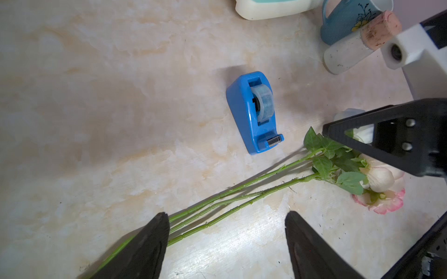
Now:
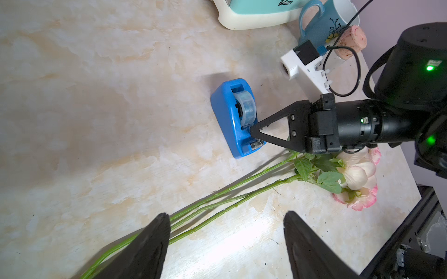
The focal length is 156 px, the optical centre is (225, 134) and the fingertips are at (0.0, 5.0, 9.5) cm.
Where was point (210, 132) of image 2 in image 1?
[225, 127]
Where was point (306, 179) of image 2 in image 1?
[325, 178]
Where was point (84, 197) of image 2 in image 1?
[105, 188]
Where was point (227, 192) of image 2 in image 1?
[242, 189]
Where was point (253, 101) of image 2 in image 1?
[271, 95]
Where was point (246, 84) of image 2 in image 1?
[264, 77]
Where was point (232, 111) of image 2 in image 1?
[249, 106]
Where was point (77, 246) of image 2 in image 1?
[100, 233]
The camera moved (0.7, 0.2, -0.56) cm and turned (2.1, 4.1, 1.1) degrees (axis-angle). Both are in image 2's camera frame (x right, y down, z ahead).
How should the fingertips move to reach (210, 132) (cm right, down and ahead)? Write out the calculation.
Match in image 1: (225, 127)
Lens distortion: small
Without the rotation = (225, 127) rotated by (-2.1, -4.1, -1.1) degrees = (214, 133)
Shift in x = 214 - 210 = 4 px, too small to triangulate
Depth ≈ 26.5 cm
Right of the camera = (x - centre x) * depth / focal length = (210 - 225) * 26.5 / 156 = -2.5 cm
Down from the camera = (y - centre y) * depth / focal length = (132 - 134) * 26.5 / 156 = -0.3 cm
From the fingertips = (right, down, depth) - fingertips = (-2.5, -0.3, 26.5) - (0.0, 5.0, 9.5) = (-2.5, -5.3, 17.0) cm
If I closed now, would that point be between the fingertips? no
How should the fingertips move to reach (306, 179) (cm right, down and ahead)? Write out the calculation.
Match in image 1: (325, 178)
Lens distortion: small
Without the rotation = (325, 178) rotated by (-2.1, -4.1, -1.1) degrees = (312, 180)
Shift in x = 312 - 306 = 6 px, too small to triangulate
Depth ≈ 28.8 cm
Right of the camera ≈ 15.0 cm
Down from the camera ≈ 7.9 cm
From the fingertips = (right, down, depth) - fingertips = (15.0, 7.9, 28.8) - (0.0, 5.0, 9.5) = (15.0, 2.9, 19.3) cm
If I closed now, would that point be between the fingertips? no
